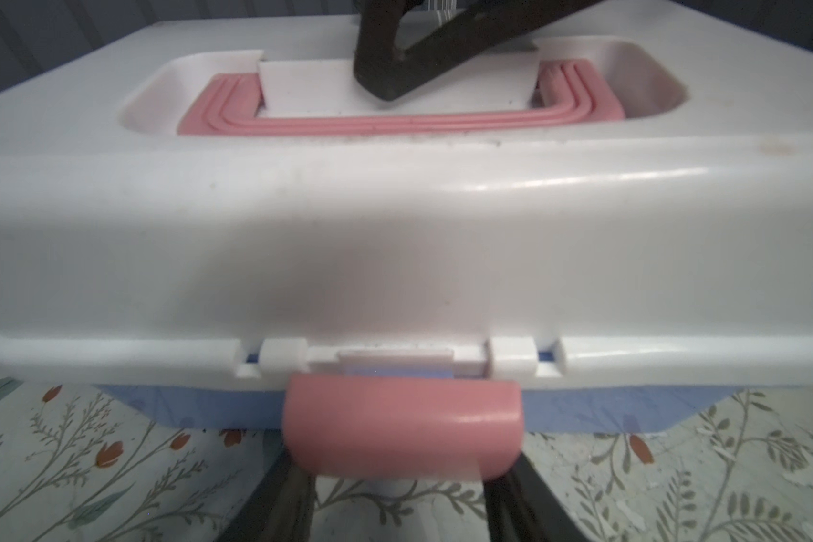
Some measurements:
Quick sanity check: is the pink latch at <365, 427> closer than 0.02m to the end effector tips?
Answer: No
